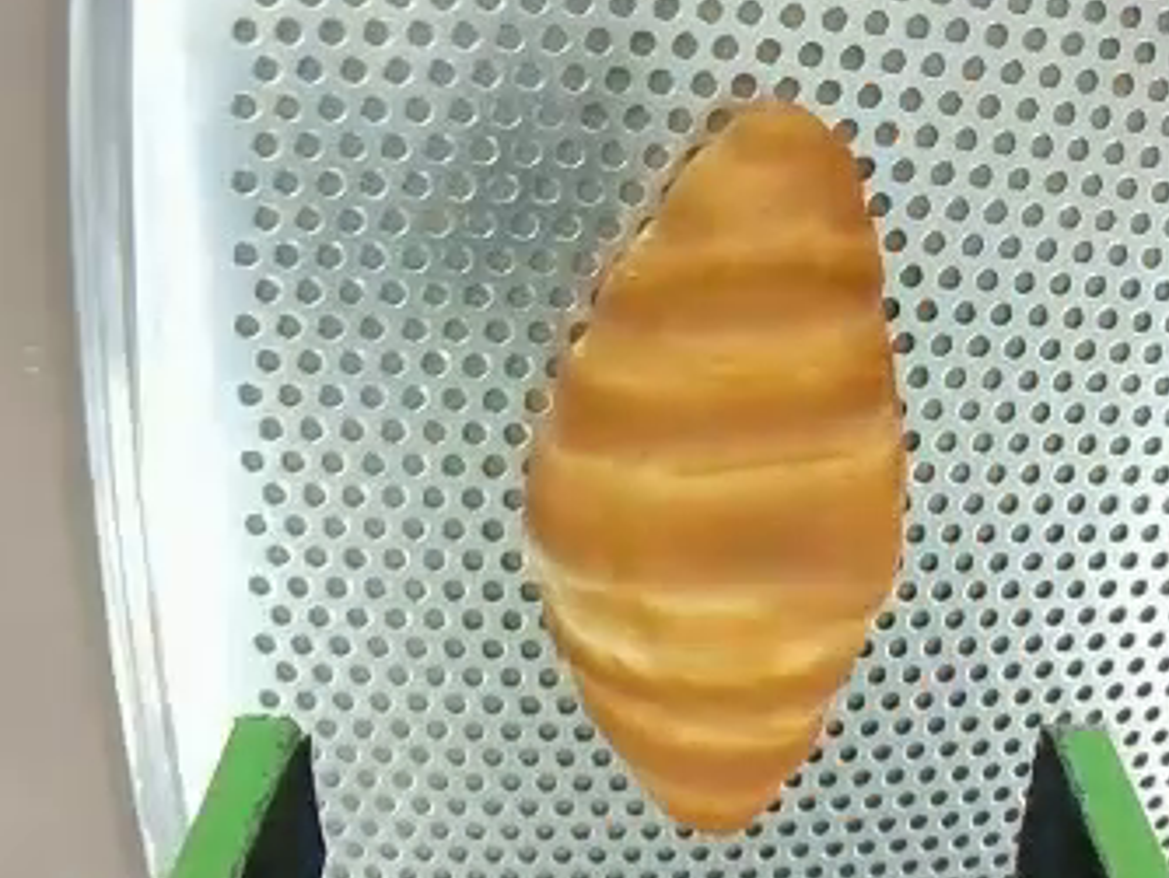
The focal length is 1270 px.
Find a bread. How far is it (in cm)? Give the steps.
Pixel: (719, 445)
Edges: (530, 466), (901, 466)
Size in the image = 901 − 530 = 371 px
Physical size ≈ 6.6 cm
Depth = focal length × physical size / size in the image = 1270 × 6.6 / 371 = 22.6 cm
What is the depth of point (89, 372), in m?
0.225
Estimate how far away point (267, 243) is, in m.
0.232
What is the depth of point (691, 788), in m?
0.242
